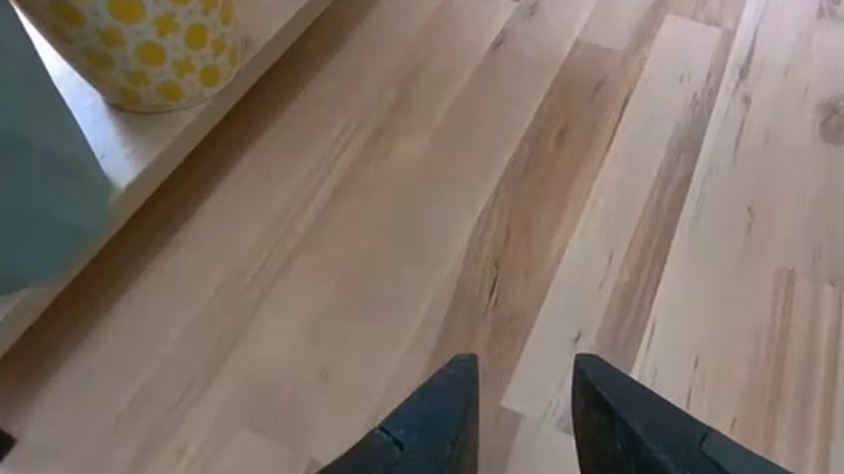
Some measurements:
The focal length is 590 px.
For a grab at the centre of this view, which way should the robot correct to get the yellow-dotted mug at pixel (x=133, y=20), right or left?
left
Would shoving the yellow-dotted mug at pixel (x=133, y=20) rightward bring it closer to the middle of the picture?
yes
